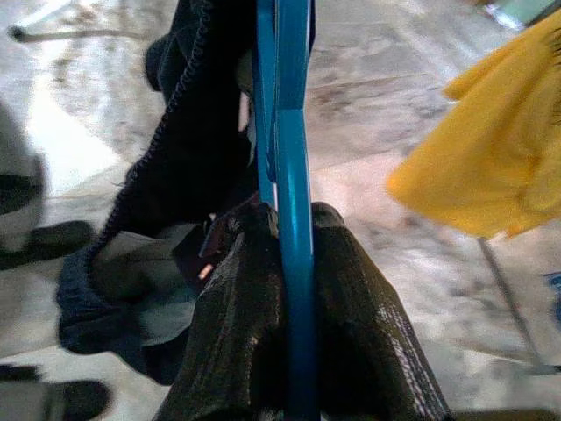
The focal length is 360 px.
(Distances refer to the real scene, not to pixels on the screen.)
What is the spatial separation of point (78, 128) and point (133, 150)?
13.8 cm

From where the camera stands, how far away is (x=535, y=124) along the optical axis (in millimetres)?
616

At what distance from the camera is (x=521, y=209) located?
806mm

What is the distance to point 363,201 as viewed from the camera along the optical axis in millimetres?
1063

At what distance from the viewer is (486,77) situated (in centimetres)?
61.0

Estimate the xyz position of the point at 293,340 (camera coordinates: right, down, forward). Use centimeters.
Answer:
(0.2, 2.4, 6.3)

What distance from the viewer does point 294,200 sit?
70mm

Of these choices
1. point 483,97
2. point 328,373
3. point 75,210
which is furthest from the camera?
point 75,210

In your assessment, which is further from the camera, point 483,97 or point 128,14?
point 128,14

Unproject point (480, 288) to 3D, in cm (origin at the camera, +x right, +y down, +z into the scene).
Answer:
(60.9, 25.2, 108.2)

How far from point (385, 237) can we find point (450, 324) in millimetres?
295

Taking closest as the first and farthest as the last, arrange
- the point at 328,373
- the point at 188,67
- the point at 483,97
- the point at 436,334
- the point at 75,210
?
the point at 328,373 → the point at 188,67 → the point at 483,97 → the point at 75,210 → the point at 436,334

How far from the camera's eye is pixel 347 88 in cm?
127.2

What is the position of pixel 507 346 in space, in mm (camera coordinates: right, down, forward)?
(653, 402, 1021)

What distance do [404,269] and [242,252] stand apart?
1.018 meters

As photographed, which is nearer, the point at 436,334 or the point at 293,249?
the point at 293,249

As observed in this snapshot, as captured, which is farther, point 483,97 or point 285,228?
point 483,97

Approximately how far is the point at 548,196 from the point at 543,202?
17 mm

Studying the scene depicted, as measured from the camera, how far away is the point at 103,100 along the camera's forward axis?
2.991 ft

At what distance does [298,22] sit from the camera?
0.067 m

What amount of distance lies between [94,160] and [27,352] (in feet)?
1.384

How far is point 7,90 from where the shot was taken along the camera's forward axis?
842 mm
